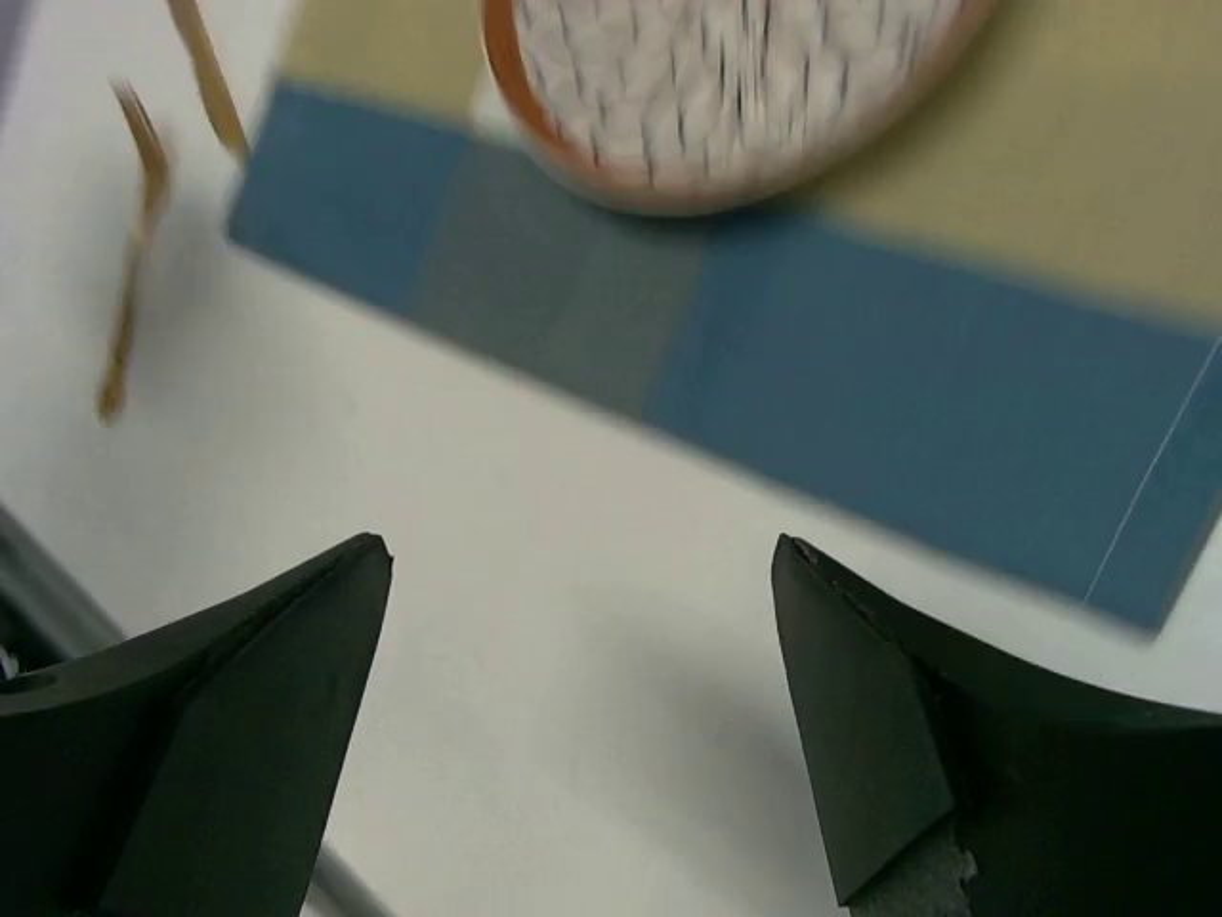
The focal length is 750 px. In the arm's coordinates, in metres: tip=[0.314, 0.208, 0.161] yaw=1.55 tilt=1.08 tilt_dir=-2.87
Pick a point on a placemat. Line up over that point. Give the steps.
Placemat: pixel (917, 402)
Going straight down, the gripper lands at: (776, 557)
Error right in the picture ≈ 0.050 m
Error up in the picture ≈ 0.053 m
Picture right, in the arm's axes = (cos(yaw), sin(yaw)) = (cos(1.55), sin(1.55)) = (0.021, 1.000)
Picture up, in the arm's axes = (-sin(yaw), cos(yaw)) = (-1.000, 0.021)
Move = error right × picture right + error up × picture up = 0.050 × (0.021, 1.000) + 0.053 × (-1.000, 0.021) = (-0.052, 0.051) m
New position = tip + move = (0.314, 0.208) + (-0.052, 0.051) = (0.262, 0.259) m
Distance to move = √((-0.052)² + 0.051²) = 0.073 m
Lined up before the move (within 0.02 m)? 0.073 ≥ 0.02, so no
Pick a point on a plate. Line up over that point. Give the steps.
Plate: pixel (726, 77)
Going straight down, the gripper lands at: (776, 557)
Error right in the picture ≈ -0.012 m
Error up in the picture ≈ 0.184 m
Picture right, in the arm's axes = (cos(yaw), sin(yaw)) = (cos(1.55), sin(1.55)) = (0.021, 1.000)
Picture up, in the arm's axes = (-sin(yaw), cos(yaw)) = (-1.000, 0.021)
Move = error right × picture right + error up × picture up = -0.012 × (0.021, 1.000) + 0.184 × (-1.000, 0.021) = (-0.184, -0.008) m
New position = tip + move = (0.314, 0.208) + (-0.184, -0.008) = (0.130, 0.200) m
Distance to move = √((-0.184)² + (-0.008)²) = 0.184 m
Lined up before the move (within 0.02 m)? 0.184 ≥ 0.02, so no
